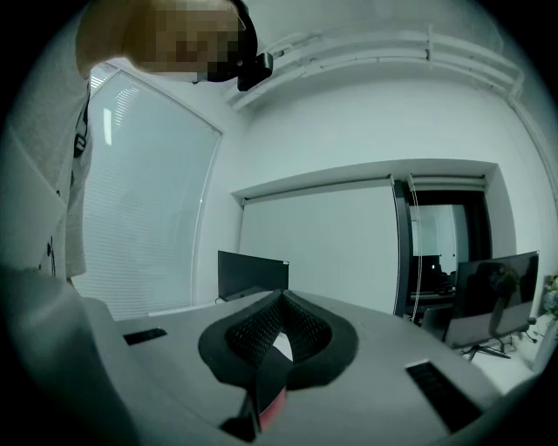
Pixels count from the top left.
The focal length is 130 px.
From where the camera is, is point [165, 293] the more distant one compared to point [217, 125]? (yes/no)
No.
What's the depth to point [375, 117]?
676 mm.
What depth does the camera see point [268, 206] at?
1195 mm.
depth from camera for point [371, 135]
679 mm.
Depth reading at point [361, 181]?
814 mm.
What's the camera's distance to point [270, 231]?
1131 mm.
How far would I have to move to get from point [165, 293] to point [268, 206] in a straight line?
1137 mm.
